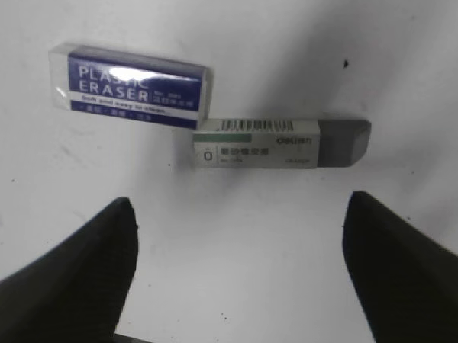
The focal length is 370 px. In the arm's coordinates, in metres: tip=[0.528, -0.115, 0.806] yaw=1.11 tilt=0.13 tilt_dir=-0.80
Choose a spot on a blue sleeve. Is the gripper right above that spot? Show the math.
Blue sleeve: pixel (133, 86)
Going straight down, the gripper lands at: (243, 173)
Error right in the image ≈ -0.037 m
Error up in the image ≈ 0.036 m
Image right, in the arm's axes = (cos(yaw), sin(yaw)) = (cos(1.11), sin(1.11)) = (0.445, 0.896)
Image up, in the arm's axes = (-sin(yaw), cos(yaw)) = (-0.896, 0.445)
Move = error right * image right + error up * image up = -0.037 * (0.445, 0.896) + 0.036 * (-0.896, 0.445) = (-0.049, -0.017) m
Target = tip + move = (0.528, -0.115) + (-0.049, -0.017) = (0.479, -0.132) m
Distance to move = sqrt((-0.049)^2 + (-0.017)^2) = 0.052 m
Lined up (within 0.02 m)? 0.052 >= 0.02, so no
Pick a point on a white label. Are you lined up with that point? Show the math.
White label: pixel (282, 145)
Going straight down, the gripper lands at: (243, 173)
Error right in the image ≈ 0.014 m
Error up in the image ≈ 0.012 m
Image right, in the arm's axes = (cos(yaw), sin(yaw)) = (cos(1.11), sin(1.11)) = (0.445, 0.896)
Image up, in the arm's axes = (-sin(yaw), cos(yaw)) = (-0.896, 0.445)
Move = error right * image right + error up * image up = 0.014 * (0.445, 0.896) + 0.012 * (-0.896, 0.445) = (-0.005, 0.018) m
Target = tip + move = (0.528, -0.115) + (-0.005, 0.018) = (0.523, -0.097) m
Distance to move = sqrt((-0.005)^2 + 0.018^2) = 0.019 m
Lined up (within 0.02 m)? 0.019 < 0.02, so yes
